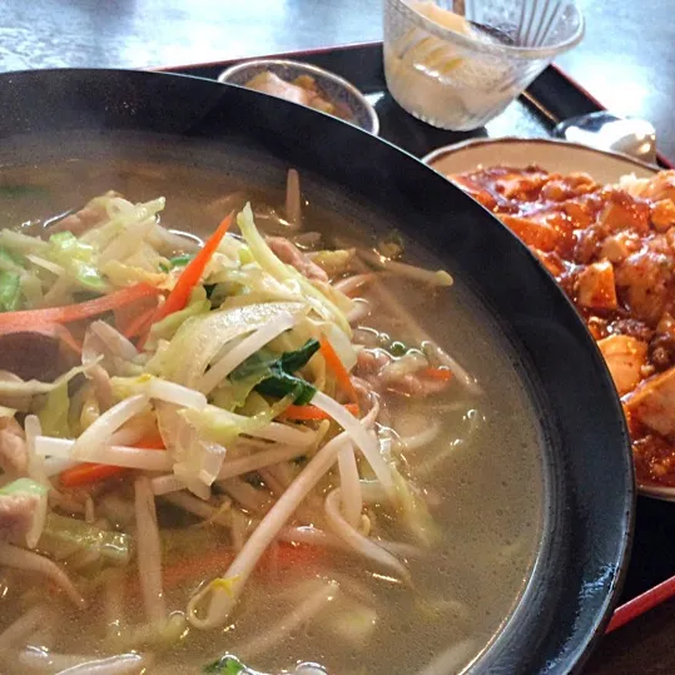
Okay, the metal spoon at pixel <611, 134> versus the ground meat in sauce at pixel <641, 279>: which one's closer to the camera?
Pretty sure it's the ground meat in sauce.
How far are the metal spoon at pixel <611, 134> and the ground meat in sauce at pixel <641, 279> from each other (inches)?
About 5.0 inches, straight-line.
